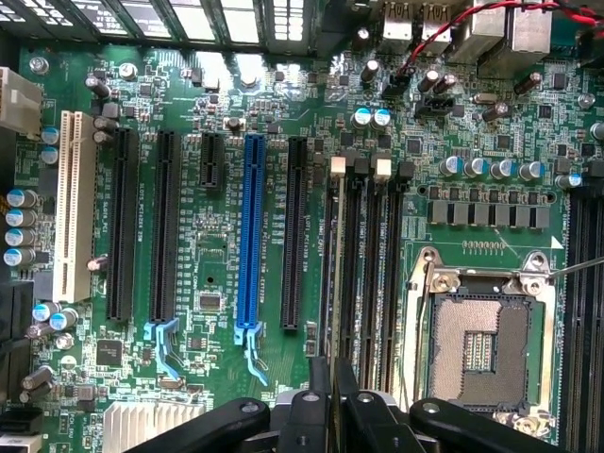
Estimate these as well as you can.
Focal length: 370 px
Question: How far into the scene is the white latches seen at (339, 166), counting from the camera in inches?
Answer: 6.5 inches

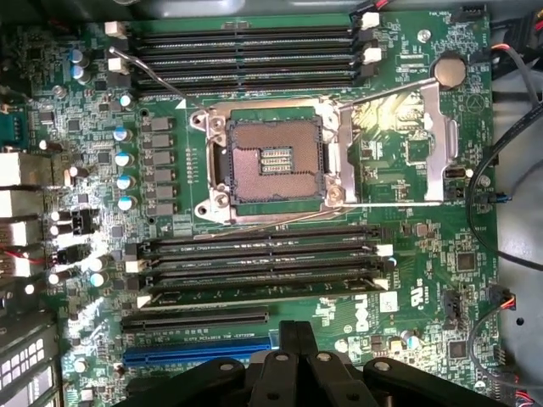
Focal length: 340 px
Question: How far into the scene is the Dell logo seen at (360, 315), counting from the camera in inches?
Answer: 8.5 inches

